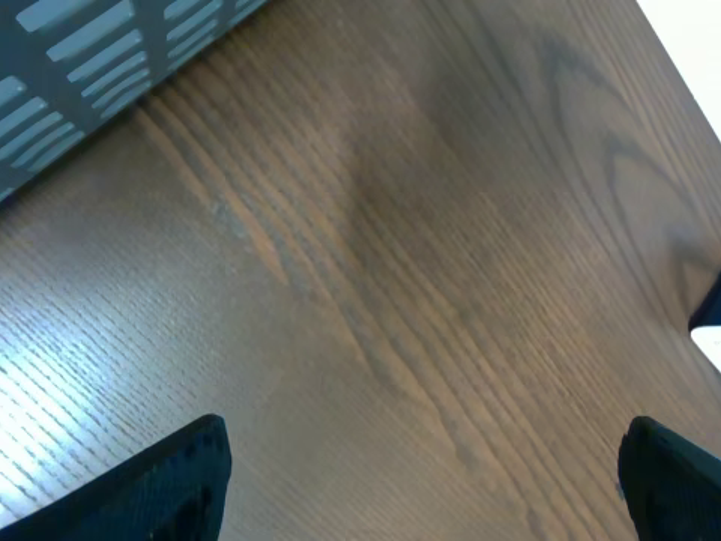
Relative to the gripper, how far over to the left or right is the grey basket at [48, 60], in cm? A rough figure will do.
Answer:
10 centimeters left
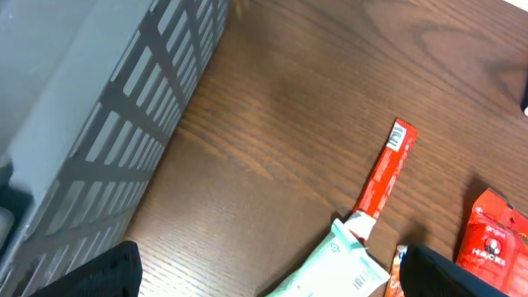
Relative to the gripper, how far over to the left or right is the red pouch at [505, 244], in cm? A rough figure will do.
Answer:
25 centimeters right
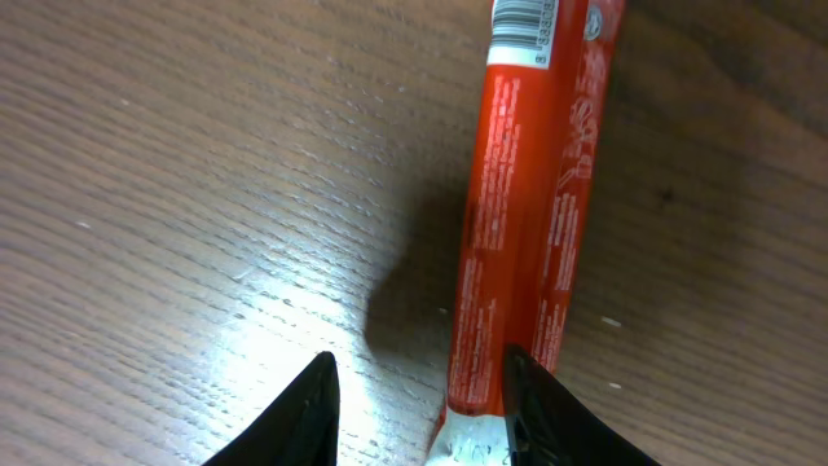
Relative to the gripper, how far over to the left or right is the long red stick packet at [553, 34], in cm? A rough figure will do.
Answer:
3 centimeters right
